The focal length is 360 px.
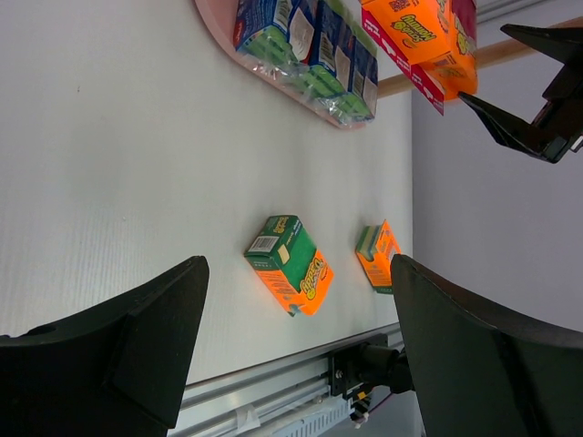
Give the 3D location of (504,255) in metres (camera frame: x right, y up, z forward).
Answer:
(0.455, -0.079, 0.772)

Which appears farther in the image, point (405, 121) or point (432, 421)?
point (405, 121)

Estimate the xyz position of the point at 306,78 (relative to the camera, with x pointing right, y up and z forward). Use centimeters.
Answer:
(1.3, 17.1, 43.2)

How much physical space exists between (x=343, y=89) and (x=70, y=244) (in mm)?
353

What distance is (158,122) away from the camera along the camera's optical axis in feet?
1.160

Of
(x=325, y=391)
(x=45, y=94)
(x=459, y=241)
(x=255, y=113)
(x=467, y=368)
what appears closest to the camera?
(x=467, y=368)

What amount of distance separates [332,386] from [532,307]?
47.6cm

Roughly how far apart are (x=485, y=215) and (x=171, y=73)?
28.41 inches

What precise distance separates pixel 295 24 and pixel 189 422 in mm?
439

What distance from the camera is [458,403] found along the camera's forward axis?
0.086 m

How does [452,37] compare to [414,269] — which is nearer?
[414,269]

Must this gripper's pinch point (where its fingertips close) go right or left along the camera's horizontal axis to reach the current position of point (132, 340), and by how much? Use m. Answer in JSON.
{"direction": "left", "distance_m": 0.040}

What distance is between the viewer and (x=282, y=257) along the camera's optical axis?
41.9 cm

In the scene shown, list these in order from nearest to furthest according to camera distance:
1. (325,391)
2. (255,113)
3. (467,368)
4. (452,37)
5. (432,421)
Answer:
1. (467,368)
2. (432,421)
3. (452,37)
4. (255,113)
5. (325,391)

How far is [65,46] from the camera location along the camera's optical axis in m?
0.291

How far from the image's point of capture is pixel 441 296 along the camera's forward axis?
0.096 meters

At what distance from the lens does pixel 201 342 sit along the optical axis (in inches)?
15.12

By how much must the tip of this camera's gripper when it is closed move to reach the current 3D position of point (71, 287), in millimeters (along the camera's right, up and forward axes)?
(-185, -36, 139)

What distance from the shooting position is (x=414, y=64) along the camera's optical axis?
1.182ft

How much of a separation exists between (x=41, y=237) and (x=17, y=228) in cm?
1.6

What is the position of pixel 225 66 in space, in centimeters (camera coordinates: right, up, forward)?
(-8.4, 18.2, 42.3)

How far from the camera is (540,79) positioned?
0.756m

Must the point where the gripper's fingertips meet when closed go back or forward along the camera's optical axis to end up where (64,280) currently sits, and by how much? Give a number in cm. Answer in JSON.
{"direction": "forward", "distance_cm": 13.5}

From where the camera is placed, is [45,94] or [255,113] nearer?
[45,94]

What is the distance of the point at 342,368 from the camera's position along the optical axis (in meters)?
0.579

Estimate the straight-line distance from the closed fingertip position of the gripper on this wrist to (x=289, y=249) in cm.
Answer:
28.0

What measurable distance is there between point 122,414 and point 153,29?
0.374 metres
